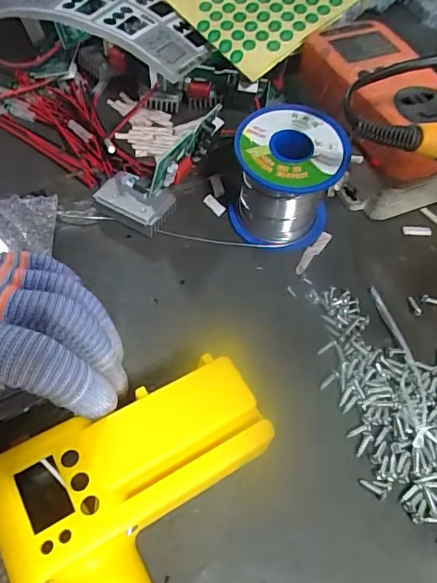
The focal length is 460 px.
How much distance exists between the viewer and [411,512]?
0.750ft

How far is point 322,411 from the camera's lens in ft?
0.82

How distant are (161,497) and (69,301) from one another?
0.315ft

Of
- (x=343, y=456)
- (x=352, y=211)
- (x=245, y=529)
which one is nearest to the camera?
(x=245, y=529)

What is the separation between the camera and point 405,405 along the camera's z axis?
0.25 metres

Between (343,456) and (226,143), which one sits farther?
(226,143)

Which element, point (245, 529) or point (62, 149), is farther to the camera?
point (62, 149)

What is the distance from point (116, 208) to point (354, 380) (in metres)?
0.18

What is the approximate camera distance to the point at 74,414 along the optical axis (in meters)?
0.19

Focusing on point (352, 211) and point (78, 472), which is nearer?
point (78, 472)

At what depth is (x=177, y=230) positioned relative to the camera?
0.30 m

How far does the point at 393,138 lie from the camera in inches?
8.36

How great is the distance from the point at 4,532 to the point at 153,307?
0.14 meters

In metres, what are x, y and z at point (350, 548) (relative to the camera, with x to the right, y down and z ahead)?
(0.062, 0.121, 0.219)

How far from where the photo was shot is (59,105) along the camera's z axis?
0.36 m

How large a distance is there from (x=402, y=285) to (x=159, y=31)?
0.793ft

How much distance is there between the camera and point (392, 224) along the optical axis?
33.0cm

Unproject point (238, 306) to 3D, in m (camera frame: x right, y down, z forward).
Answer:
(0.012, 0.009, 0.281)

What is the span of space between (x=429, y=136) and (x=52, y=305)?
0.618ft

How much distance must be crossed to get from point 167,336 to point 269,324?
61mm

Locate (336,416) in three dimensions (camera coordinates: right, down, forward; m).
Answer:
(0.064, 0.067, 0.250)

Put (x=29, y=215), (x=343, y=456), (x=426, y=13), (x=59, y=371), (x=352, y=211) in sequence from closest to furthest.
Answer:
(x=59, y=371) < (x=343, y=456) < (x=29, y=215) < (x=352, y=211) < (x=426, y=13)

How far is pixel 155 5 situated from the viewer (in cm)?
34.0
